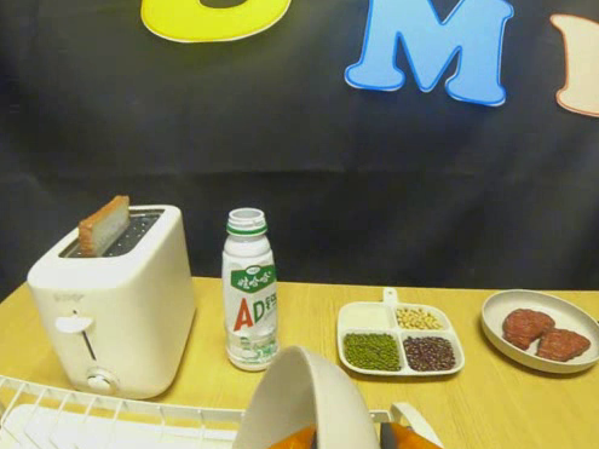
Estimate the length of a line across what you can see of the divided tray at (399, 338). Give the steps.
Actual span: about 16.4 cm
Opposite edges: (335, 331), (456, 334)
Span in the image = sqrt((456 - 335)^2 + (334 - 331)^2) = 121 px
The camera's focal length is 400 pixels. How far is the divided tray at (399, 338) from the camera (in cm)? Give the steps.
Depth = focal length * actual span / span in the image = 400 * 16.4 / 121 = 54.2 cm
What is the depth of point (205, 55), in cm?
54.7
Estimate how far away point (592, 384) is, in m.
0.446
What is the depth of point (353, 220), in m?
0.756
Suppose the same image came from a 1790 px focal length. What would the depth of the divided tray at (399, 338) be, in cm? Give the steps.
Depth = focal length * actual span / span in the image = 1790 * 16.4 / 121 = 242.6 cm
